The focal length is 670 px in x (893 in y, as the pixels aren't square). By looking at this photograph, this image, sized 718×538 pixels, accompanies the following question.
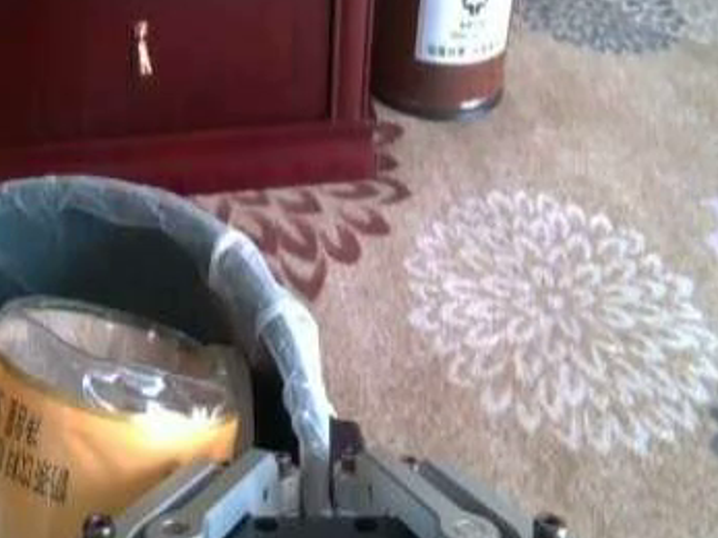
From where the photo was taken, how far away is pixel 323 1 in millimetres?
805

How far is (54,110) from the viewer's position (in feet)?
2.591

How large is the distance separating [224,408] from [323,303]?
59.0 centimetres

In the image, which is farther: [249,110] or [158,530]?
[249,110]

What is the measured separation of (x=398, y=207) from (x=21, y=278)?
0.672 m

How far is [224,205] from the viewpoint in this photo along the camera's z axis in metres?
0.850

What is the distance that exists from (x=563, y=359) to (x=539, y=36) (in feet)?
2.093

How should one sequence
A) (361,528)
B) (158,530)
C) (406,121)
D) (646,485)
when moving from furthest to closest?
1. (406,121)
2. (646,485)
3. (361,528)
4. (158,530)

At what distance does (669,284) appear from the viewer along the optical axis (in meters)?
0.828

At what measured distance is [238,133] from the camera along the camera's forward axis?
857mm

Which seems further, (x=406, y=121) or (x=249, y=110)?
(x=406, y=121)

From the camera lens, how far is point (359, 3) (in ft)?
2.661

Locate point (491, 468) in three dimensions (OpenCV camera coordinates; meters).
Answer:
(0.117, 0.135, 0.641)

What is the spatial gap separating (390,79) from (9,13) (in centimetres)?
53.7

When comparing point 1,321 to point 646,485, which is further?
point 646,485

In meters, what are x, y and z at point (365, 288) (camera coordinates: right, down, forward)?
(0.005, 0.016, 0.780)

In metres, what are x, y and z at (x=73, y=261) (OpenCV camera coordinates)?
(-0.104, -0.002, 0.235)

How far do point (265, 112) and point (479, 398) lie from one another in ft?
1.254

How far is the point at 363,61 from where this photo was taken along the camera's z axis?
2.790 feet

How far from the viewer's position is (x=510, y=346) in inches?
29.15

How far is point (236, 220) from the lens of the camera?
2.740 feet

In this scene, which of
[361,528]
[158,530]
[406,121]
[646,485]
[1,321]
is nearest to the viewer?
[158,530]
